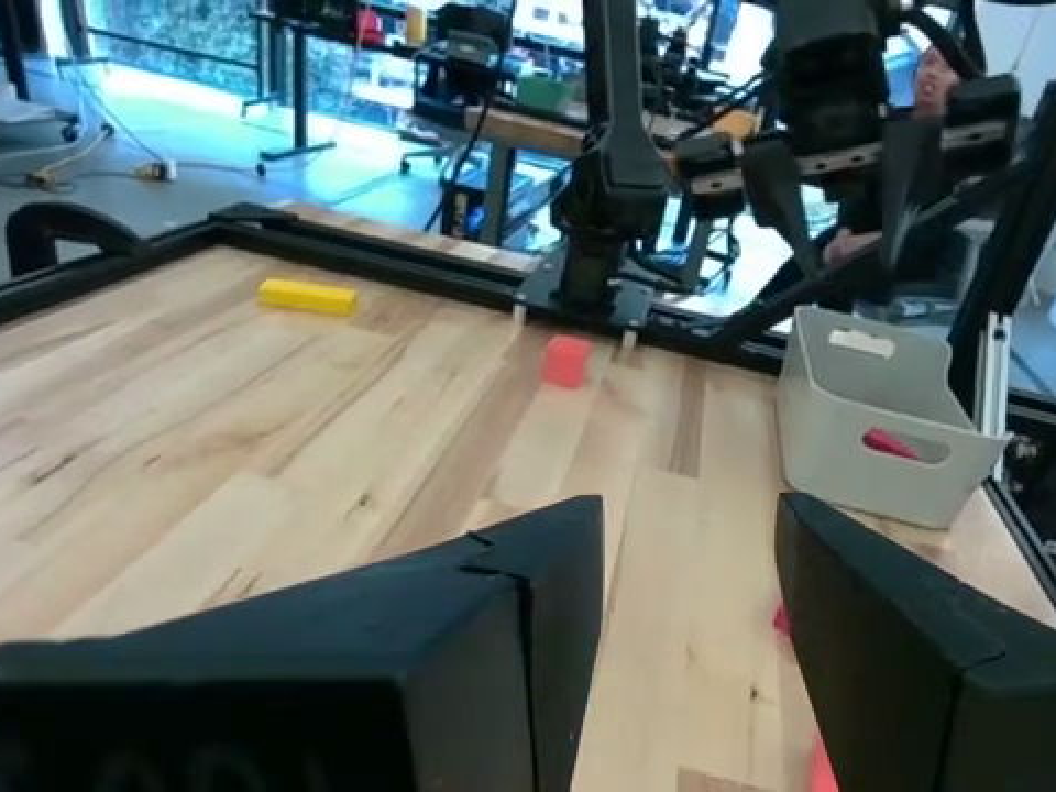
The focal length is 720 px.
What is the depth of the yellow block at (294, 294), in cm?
58.6
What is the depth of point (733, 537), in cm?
45.3
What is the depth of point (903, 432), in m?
0.48
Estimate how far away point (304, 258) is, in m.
0.70
